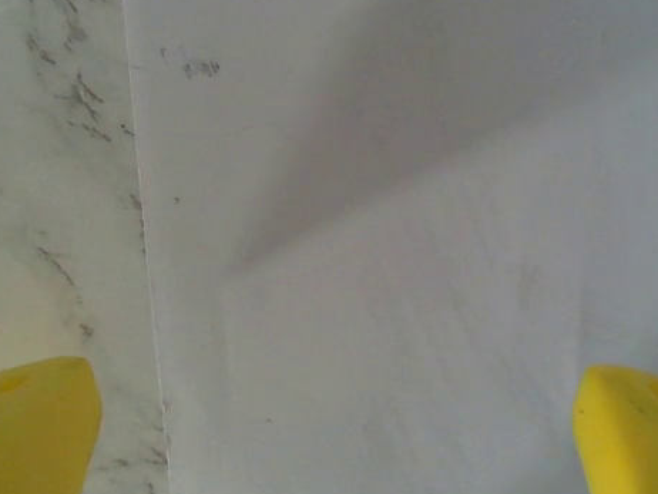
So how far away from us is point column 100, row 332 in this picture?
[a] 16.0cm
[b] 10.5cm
b
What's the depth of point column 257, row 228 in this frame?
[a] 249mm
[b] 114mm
b
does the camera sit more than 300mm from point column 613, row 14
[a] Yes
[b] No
b
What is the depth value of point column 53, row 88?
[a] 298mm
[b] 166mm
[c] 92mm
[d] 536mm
c
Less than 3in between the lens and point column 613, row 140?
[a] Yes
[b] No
b
